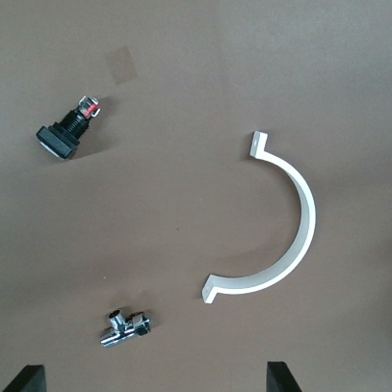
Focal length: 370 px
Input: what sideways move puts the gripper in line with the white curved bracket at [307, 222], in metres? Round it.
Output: Right by 0.15 metres.
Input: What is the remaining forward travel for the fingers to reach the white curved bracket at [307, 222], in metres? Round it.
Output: 0.24 metres.
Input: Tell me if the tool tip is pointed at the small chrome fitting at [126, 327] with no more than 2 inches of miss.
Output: No.
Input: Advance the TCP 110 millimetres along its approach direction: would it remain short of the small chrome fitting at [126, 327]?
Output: Yes.
